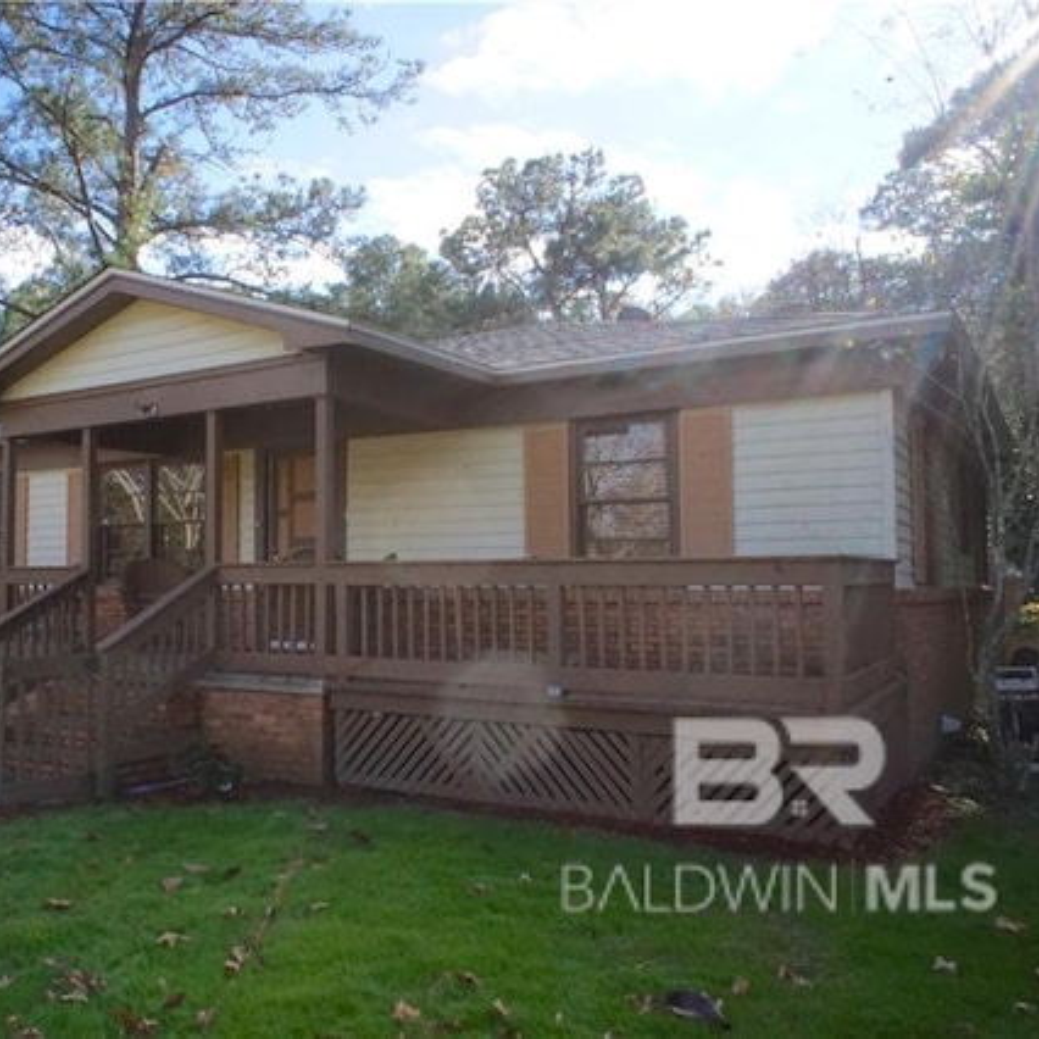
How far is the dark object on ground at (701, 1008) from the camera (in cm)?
412.9
